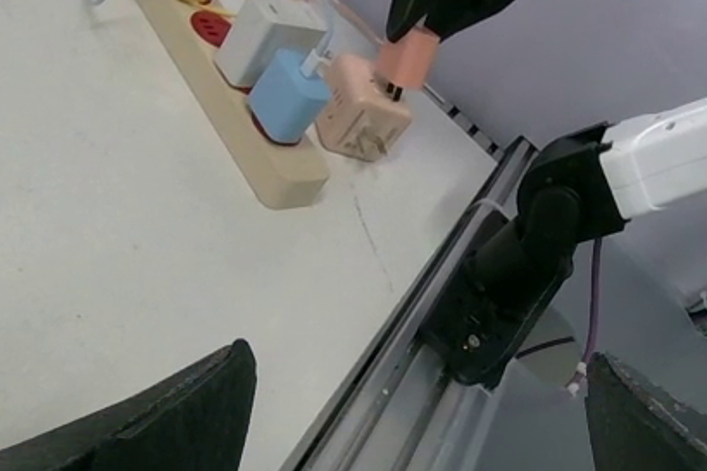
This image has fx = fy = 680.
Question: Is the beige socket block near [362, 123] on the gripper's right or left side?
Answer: left

